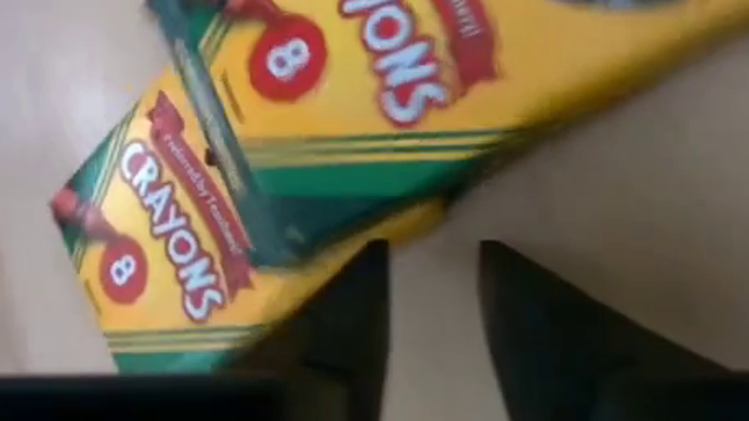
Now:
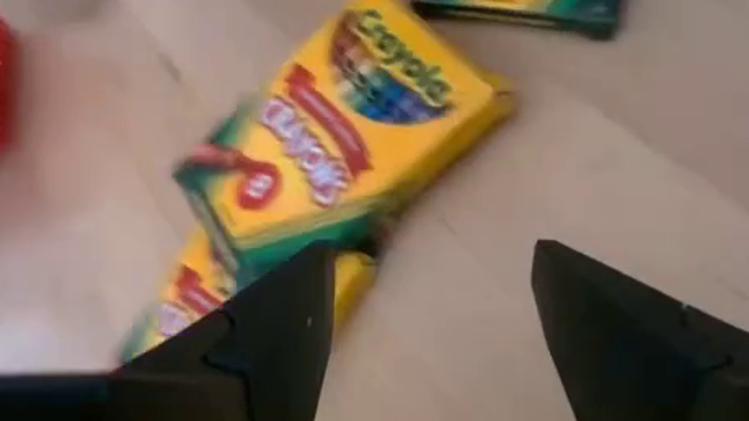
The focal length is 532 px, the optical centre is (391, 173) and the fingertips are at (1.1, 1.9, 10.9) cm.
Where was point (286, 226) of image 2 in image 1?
[325, 143]
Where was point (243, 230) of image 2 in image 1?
[255, 134]
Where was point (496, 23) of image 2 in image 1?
out of view
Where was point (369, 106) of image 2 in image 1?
out of view
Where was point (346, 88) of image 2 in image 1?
out of view
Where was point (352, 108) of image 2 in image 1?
out of view
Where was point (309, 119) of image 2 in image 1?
out of view
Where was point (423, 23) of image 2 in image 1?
out of view
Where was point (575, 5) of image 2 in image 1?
out of view
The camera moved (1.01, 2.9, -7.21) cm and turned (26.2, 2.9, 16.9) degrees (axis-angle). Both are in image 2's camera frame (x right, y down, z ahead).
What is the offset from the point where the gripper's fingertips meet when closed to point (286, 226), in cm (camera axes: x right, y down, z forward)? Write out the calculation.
Same point in image 1: (325, 143)
Lens distortion: small
Corrected for the turn = (325, 143) rotated by (-26.2, -2.9, -16.9) degrees = (322, 424)
Disparity in y = 424 - 226 = 198 px
Pixels from centre = 424 - 173 = 251 px
Depth = (focal length × move down - pixels from centre × move ahead) / disparity = (532 × 2.9 - 251 × (-7.21)) / 198 = (1542.8 - (-1809.71)) / 198 = 3352.51 / 198 = 16.9 cm
Right of the camera = (x - centre x) × depth / focal length = (286 - 391) × 16.9 / 532 = -3.3 cm
Down from the camera = (y - centre y) × depth / focal length = (226 - 173) × 16.9 / 532 = 1.7 cm
From the fingertips = (right, down, depth) - fingertips = (-3.3, 1.7, 16.9) - (1.1, 1.9, 10.9) = (-4.4, -0.2, 6.0) cm
Between the fingers? no
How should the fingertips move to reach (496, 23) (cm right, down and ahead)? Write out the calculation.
Same point in image 1: out of view, so can't triangulate
Estimated depth ≈ 18.3 cm
Right of the camera = (x - centre x) × depth / focal length = (496 - 391) × 18.3 / 532 = 3.6 cm
Down from the camera = (y - centre y) × depth / focal length = (23 - 173) × 18.3 / 532 = -5.2 cm
From the fingertips = (right, down, depth) - fingertips = (3.6, -5.2, 18.3) - (1.1, 1.9, 10.9) = (2.5, -7.1, 7.4) cm
Between the fingers? no
